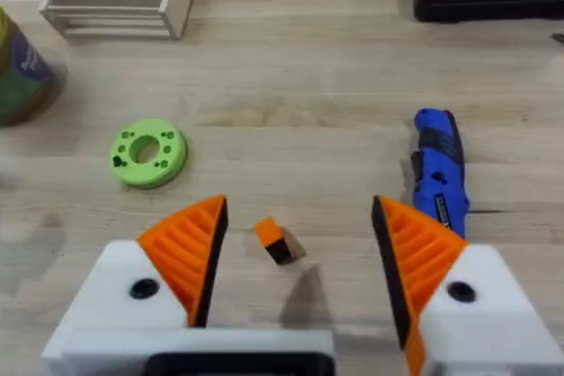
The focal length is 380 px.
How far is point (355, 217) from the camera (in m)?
0.423
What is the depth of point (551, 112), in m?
0.449
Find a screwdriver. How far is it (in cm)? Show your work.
Location: (441, 188)
Opposite edges: (414, 173), (464, 173)
Size in the image = 464 − 414 = 50 px
Physical size ≈ 5.0 cm
Depth = focal length × physical size / size in the image = 380 × 5.0 / 50 = 38.0 cm
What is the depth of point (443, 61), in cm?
49.0
